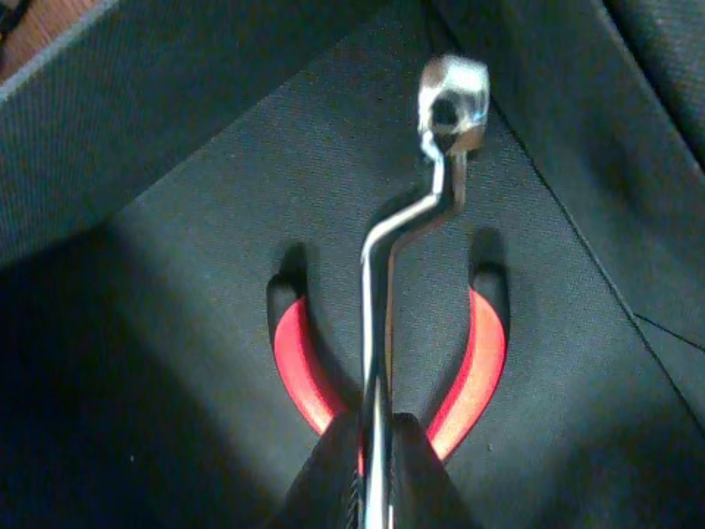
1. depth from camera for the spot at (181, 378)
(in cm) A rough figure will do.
about 16 centimeters
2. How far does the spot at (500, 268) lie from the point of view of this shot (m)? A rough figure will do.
about 0.15 meters
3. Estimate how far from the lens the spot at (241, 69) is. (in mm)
about 116 millimeters
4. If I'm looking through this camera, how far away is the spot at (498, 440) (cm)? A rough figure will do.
about 16 centimeters
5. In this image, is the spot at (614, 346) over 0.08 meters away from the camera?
yes
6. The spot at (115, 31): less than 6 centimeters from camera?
no
